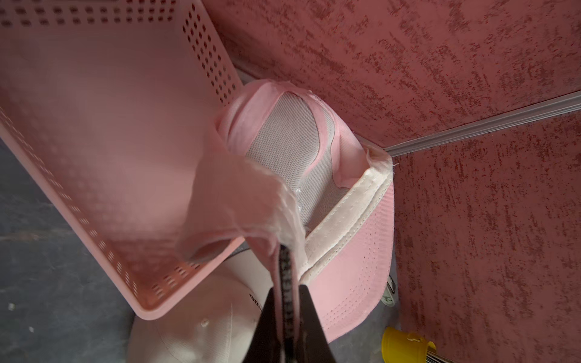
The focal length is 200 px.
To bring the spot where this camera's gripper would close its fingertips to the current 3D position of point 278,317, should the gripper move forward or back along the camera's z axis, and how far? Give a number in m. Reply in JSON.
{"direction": "back", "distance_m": 0.024}

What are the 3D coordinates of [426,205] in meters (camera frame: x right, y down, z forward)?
(0.495, 0.084, 0.731)

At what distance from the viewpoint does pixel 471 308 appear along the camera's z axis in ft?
1.977

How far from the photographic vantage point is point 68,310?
229 mm

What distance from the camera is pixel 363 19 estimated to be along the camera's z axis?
336 mm

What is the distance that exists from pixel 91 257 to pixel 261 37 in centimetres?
40.4

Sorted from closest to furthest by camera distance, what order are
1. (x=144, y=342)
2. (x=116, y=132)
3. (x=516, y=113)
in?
(x=144, y=342) → (x=116, y=132) → (x=516, y=113)

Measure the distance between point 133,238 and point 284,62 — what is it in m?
0.396

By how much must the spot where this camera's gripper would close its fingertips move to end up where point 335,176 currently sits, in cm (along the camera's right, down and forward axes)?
(4.4, -5.4, 9.5)

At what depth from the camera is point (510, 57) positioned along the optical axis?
1.316 feet

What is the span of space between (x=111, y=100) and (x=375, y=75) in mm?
486

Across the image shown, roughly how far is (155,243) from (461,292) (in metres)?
0.830

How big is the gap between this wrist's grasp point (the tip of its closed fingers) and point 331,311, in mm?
103

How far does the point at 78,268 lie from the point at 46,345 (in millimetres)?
72

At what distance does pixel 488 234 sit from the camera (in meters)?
0.599

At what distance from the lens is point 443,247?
26.57 inches

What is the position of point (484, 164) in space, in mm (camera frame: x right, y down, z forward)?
(607, -47, 630)

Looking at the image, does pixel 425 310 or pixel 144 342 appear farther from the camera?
pixel 425 310

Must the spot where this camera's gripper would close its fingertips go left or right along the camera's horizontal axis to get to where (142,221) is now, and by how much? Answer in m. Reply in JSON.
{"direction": "left", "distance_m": 0.200}

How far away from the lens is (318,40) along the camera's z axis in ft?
1.237

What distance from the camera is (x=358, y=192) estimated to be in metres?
0.178

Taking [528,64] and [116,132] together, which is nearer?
[116,132]

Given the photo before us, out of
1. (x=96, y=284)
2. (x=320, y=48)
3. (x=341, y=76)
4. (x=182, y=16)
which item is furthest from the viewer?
(x=341, y=76)

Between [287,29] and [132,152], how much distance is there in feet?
1.018

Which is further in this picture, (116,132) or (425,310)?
(425,310)

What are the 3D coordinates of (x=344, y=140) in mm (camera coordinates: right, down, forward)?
(55, -36, 197)

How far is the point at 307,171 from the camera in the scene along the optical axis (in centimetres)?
17.2
